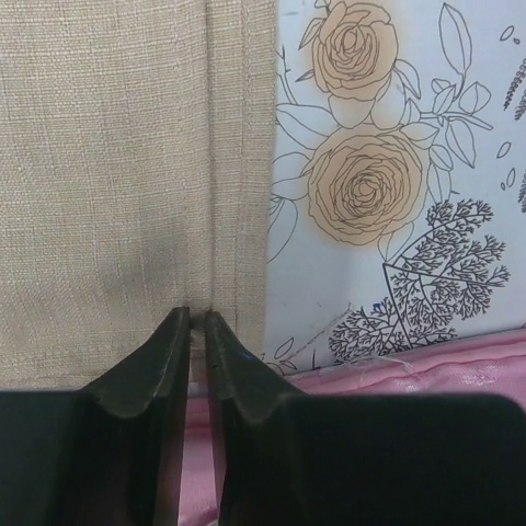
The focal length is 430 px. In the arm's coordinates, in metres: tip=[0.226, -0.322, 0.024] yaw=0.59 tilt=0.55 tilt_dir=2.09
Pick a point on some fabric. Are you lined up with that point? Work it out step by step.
Fabric: pixel (64, 156)
Where the gripper would land: (196, 312)
Offset right in the image ≈ -0.042 m
Offset up in the image ≈ 0.054 m
Image right, in the arm's axes = (cos(yaw), sin(yaw)) = (cos(0.59), sin(0.59)) = (0.831, 0.556)
Image up, in the arm's axes = (-sin(yaw), cos(yaw)) = (-0.556, 0.831)
Move = offset right * image right + offset up * image up = -0.042 * (0.831, 0.556) + 0.054 * (-0.556, 0.831) = (-0.065, 0.022) m
Target = tip + move = (0.226, -0.322) + (-0.065, 0.022) = (0.161, -0.300) m
Distance to move = sqrt((-0.065)^2 + 0.022^2) = 0.069 m
Lined up (within 0.02 m)? 0.069 >= 0.02, so no
